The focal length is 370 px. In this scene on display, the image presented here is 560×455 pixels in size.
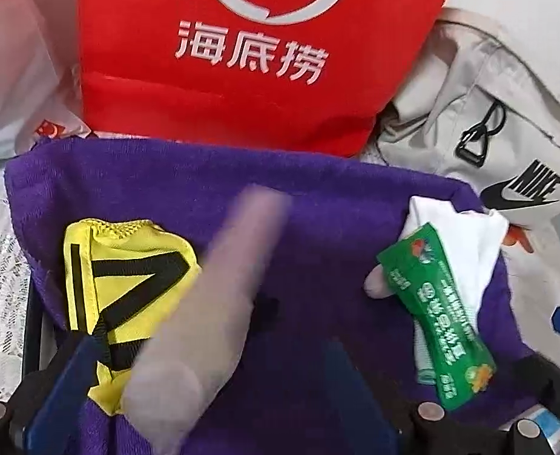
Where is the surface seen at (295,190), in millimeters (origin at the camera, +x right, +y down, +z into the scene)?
(11, -26, 266)

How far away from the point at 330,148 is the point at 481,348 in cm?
19.3

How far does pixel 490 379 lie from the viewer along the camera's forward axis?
0.236 meters

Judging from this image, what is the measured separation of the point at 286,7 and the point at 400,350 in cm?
22.9

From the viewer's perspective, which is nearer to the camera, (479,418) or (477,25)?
(479,418)

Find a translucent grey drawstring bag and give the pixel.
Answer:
(206, 321)

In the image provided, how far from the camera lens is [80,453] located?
0.422 feet

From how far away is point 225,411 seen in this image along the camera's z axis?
175 millimetres

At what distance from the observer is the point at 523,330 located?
31.2 centimetres

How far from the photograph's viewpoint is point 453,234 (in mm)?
250

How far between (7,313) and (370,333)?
0.732ft

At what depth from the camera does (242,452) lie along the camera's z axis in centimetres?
16.5

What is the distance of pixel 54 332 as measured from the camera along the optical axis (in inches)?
6.08

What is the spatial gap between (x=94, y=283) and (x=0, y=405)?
114 mm

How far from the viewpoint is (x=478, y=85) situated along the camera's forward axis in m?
0.274

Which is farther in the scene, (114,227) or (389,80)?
(389,80)

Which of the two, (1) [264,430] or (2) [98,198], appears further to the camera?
(2) [98,198]

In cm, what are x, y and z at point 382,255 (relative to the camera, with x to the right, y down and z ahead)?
(6.7, 1.7, 23.7)
